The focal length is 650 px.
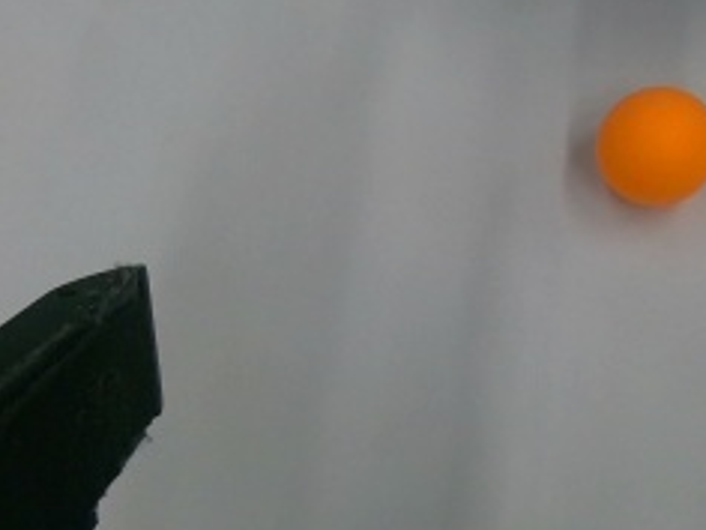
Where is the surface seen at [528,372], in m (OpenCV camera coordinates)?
(0.061, 0.038, 0.223)

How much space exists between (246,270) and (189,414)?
0.06 metres

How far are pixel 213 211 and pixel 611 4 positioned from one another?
7.22 inches

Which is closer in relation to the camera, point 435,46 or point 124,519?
point 124,519

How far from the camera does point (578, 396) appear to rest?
0.710ft

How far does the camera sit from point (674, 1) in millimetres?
245

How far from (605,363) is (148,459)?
6.69 inches

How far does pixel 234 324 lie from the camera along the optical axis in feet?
0.84

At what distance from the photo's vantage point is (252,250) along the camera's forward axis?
0.26 metres

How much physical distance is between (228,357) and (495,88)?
149mm

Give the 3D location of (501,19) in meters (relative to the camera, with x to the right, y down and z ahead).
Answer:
(0.062, -0.102, 0.263)

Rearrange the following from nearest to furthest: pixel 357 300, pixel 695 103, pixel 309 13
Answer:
pixel 695 103
pixel 357 300
pixel 309 13

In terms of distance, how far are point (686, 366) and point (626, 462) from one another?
38 mm

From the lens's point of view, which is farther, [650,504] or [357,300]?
[357,300]

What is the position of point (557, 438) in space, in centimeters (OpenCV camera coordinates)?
(6.9, 5.8, 21.5)

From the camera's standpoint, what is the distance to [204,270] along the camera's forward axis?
267 millimetres

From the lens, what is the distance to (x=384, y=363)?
0.24 meters

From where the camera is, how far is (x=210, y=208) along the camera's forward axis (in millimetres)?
274

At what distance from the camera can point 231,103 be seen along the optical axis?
28.6 centimetres

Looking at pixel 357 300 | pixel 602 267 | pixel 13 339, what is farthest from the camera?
pixel 357 300

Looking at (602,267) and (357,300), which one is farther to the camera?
(357,300)

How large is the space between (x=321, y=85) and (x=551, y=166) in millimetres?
103

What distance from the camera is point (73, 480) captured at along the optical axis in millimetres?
69
